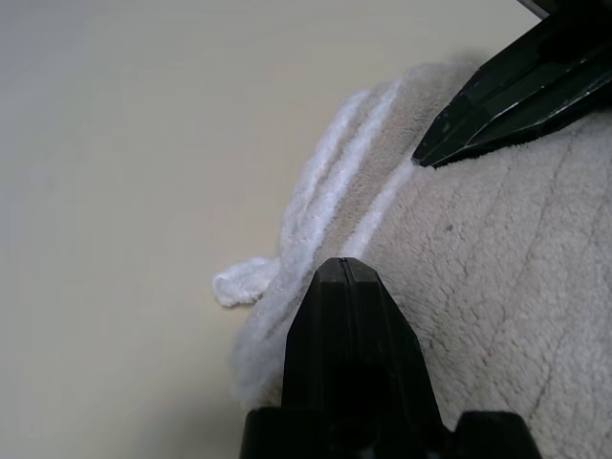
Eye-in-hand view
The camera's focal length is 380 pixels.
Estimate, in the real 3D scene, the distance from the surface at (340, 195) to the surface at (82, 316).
approx. 0.13m
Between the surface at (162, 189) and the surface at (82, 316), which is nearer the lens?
the surface at (82, 316)
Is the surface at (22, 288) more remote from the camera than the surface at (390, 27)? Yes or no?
no
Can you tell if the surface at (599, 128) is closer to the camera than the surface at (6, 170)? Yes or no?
yes
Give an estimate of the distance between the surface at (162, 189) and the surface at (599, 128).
approx. 0.20m
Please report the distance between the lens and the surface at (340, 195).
approx. 0.20m
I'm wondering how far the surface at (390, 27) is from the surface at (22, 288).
approx. 0.25m
